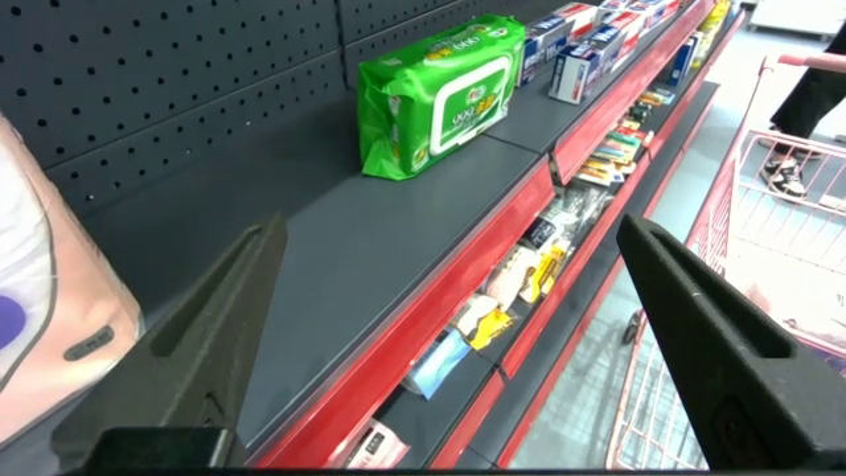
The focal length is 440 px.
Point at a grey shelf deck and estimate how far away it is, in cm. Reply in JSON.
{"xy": [343, 251], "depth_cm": 36.5}
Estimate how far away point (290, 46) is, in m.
0.52
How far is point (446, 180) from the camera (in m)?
0.43
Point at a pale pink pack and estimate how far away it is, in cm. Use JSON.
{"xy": [48, 317], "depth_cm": 24.3}
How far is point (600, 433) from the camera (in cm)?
116.5
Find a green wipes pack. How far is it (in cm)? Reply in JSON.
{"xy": [436, 91], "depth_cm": 38.5}
